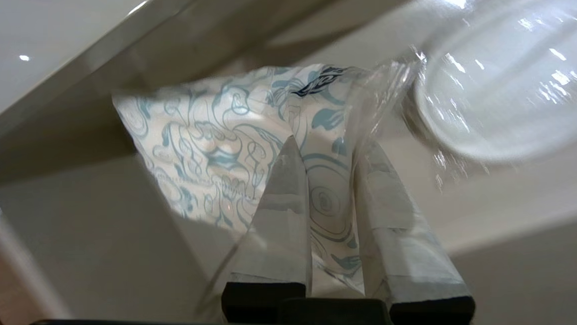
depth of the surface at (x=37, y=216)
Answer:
about 10.7 inches
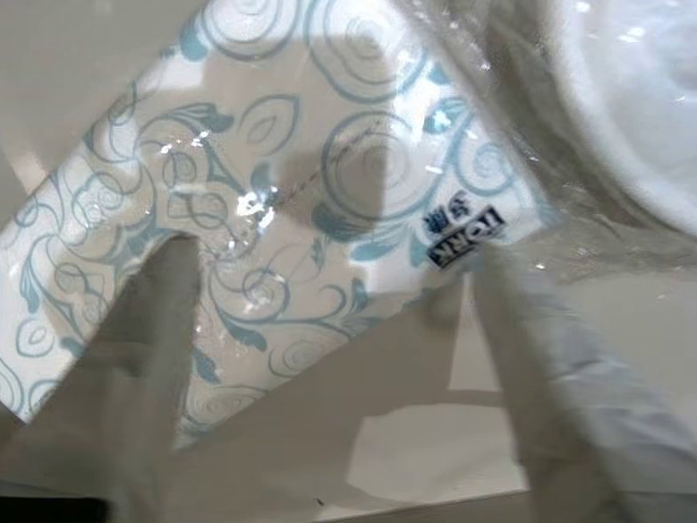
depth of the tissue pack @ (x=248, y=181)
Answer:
about 6.0 inches
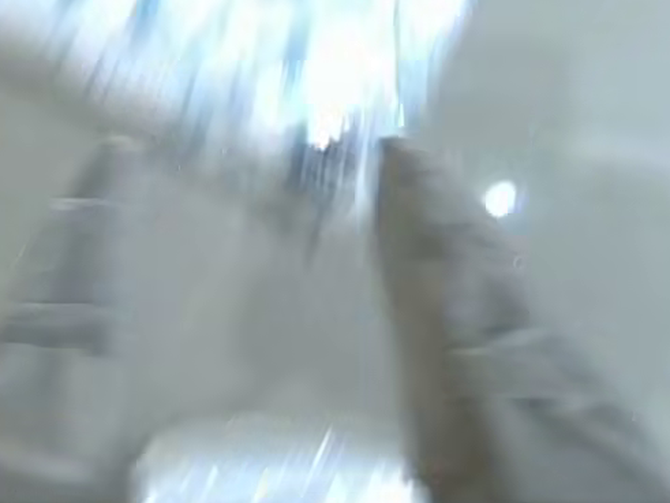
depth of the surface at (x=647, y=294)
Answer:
about 19.6 inches
